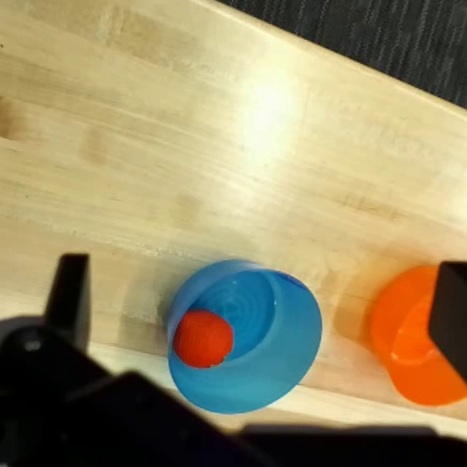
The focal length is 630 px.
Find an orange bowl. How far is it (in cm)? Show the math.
Pixel: (390, 324)
Edges: (394, 277), (429, 406)
Span in pixels = √((429 - 394)² + (406 - 277)²) = 134 px
True span ≈ 11.2 cm
Distance = focal length × true span / span in pixels = 630 × 11.2 / 134 = 52.7 cm
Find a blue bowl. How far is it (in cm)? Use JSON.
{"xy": [264, 377], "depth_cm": 49.4}
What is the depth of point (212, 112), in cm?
44.1
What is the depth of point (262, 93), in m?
0.446
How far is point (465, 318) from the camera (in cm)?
14.4
